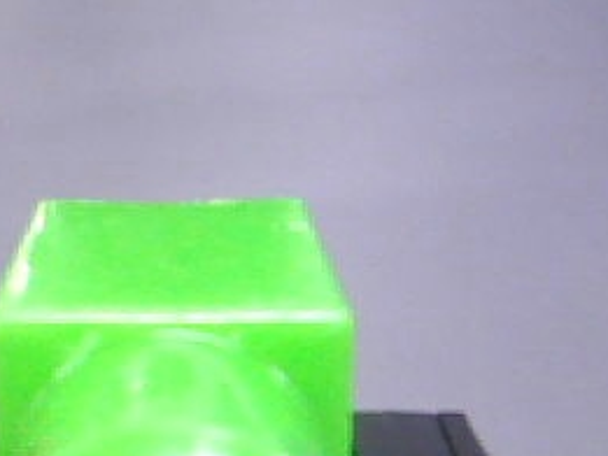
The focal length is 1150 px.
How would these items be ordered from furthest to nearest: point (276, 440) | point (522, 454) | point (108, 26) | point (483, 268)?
point (108, 26) → point (483, 268) → point (522, 454) → point (276, 440)

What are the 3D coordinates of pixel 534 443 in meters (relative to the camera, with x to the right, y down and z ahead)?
(0.290, 0.275, 1.553)

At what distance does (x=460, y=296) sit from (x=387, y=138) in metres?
0.37

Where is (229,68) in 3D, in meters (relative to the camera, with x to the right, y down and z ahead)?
(-0.137, -0.294, 2.108)

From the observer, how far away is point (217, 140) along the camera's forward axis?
1943mm

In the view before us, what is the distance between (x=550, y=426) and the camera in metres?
1.57

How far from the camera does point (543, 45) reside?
2251 millimetres

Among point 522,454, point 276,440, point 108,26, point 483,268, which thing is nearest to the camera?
point 276,440

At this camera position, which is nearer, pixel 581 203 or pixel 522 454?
pixel 522 454

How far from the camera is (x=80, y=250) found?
11.2 cm

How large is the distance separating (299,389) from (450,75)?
2086mm

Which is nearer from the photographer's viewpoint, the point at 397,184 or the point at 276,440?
the point at 276,440

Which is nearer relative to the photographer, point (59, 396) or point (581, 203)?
point (59, 396)

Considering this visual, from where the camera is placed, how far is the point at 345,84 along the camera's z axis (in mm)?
2101

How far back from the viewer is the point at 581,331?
5.603ft

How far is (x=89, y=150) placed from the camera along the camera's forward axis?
1.90m

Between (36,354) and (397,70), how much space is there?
2.08m

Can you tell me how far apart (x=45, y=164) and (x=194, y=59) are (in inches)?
15.76

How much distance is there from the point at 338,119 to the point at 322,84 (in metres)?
0.11

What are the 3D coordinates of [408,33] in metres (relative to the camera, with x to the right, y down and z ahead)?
(0.198, -0.374, 2.240)

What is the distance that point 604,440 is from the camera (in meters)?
1.57

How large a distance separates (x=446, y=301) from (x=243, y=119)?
1.660 ft

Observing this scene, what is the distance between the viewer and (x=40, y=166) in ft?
6.08
